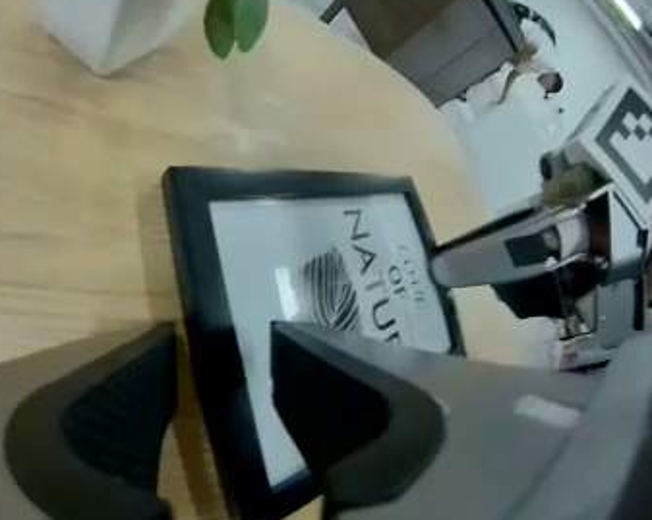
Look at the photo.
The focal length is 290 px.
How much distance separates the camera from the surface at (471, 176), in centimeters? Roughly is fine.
45
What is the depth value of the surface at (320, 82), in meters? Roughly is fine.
0.22
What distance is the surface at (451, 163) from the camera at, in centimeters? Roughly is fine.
40
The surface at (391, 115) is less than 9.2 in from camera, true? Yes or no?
No.
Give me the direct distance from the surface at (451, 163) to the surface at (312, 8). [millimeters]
1576
